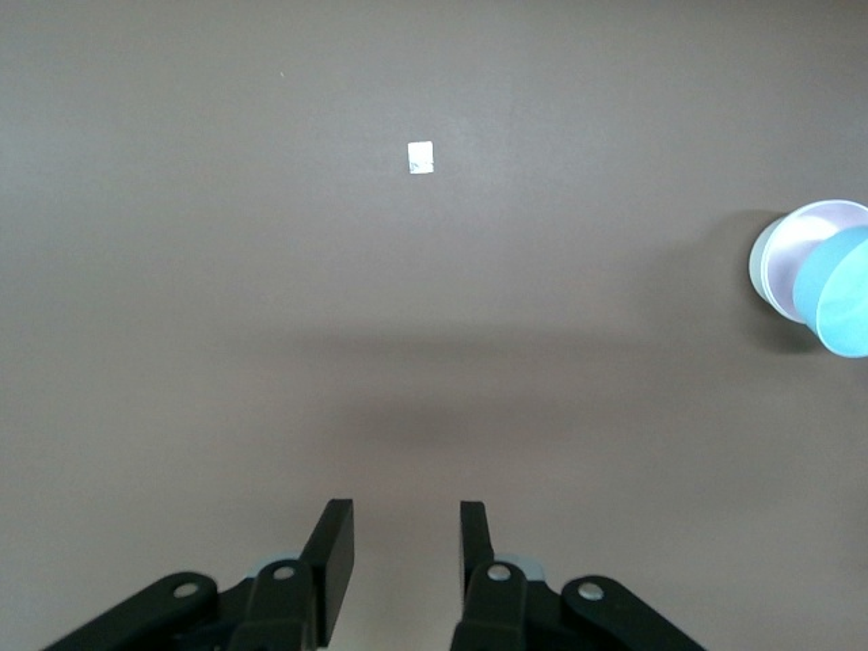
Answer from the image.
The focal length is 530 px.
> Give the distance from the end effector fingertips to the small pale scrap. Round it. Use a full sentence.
Right now, the small pale scrap is 0.44m from the gripper tips.
